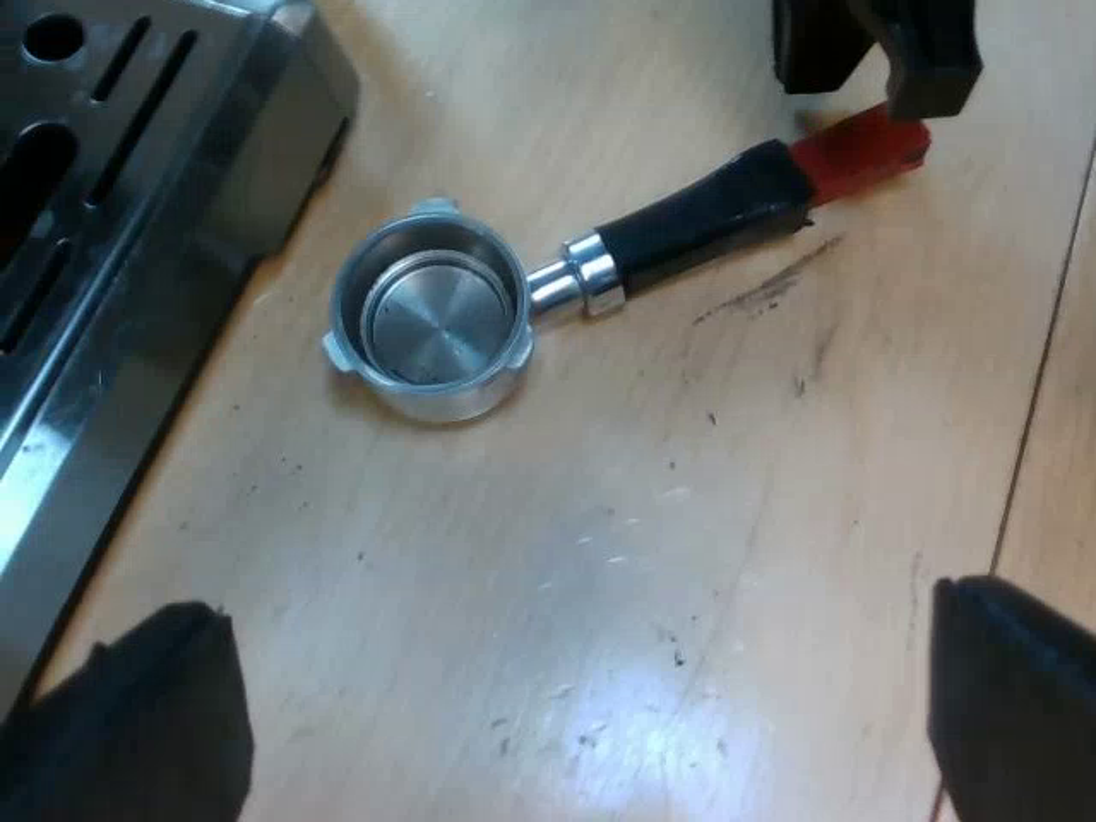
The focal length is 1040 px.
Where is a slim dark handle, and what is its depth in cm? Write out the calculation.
Pixel: (756, 201)
Endpoints: (614, 260), (805, 175)
Size in the image = sqrt((805 - 614)^2 + (260 - 175)^2) = 209 px
Actual size: about 7.0 cm
Depth = focal length * actual size / size in the image = 1040 * 7.0 / 209 = 34.8 cm
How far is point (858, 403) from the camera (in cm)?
33.9
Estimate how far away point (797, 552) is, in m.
0.321
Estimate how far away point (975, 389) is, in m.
0.342
